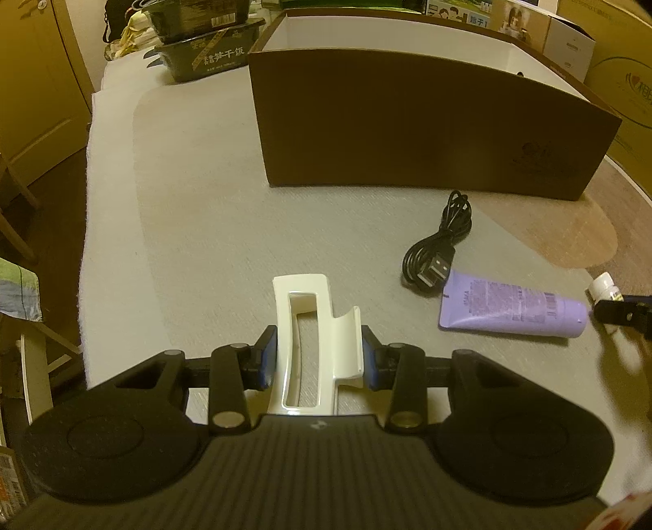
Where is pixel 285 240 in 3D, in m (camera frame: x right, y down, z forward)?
(-0.024, -0.013, 0.221)

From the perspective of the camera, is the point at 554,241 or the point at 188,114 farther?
the point at 188,114

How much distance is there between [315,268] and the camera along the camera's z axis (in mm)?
206

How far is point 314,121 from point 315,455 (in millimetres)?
202

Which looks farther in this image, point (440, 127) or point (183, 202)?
point (183, 202)

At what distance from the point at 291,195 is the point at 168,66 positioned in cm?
42.0

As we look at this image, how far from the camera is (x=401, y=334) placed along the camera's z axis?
176 millimetres

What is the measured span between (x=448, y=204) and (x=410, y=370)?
0.542 ft

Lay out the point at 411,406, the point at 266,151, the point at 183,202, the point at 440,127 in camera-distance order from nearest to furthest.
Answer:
the point at 411,406 → the point at 440,127 → the point at 266,151 → the point at 183,202

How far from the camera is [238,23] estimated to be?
408 millimetres

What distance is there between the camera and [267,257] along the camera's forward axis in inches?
8.34

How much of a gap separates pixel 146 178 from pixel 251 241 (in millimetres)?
157

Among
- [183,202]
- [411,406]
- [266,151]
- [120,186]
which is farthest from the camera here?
[120,186]

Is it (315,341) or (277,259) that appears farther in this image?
(277,259)

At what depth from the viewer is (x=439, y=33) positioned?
31.1 centimetres

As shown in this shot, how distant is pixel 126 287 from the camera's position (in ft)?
0.66

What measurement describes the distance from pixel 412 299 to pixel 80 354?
791 millimetres

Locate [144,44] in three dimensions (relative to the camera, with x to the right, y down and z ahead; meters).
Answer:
(-0.591, -0.729, 0.714)

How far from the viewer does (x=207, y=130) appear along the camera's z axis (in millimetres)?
318

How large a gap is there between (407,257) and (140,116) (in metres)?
0.43

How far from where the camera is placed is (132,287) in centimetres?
20.1

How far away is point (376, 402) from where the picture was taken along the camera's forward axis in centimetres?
14.9

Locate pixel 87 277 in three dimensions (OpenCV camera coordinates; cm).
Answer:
(-20.0, 1.6, 20.9)
